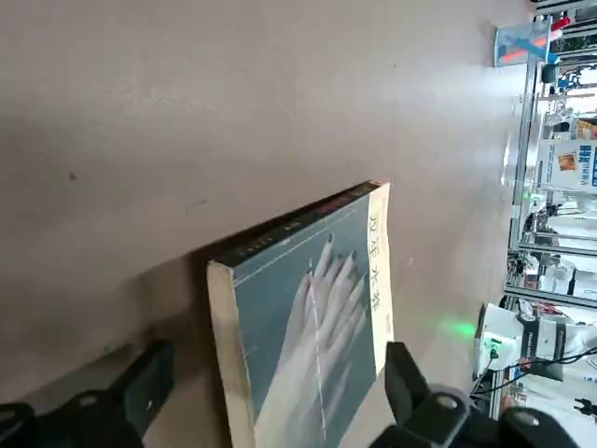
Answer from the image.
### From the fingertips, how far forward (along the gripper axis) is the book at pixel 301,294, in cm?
The book at pixel 301,294 is 3.9 centimetres ahead.

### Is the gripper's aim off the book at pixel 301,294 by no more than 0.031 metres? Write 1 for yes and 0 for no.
1

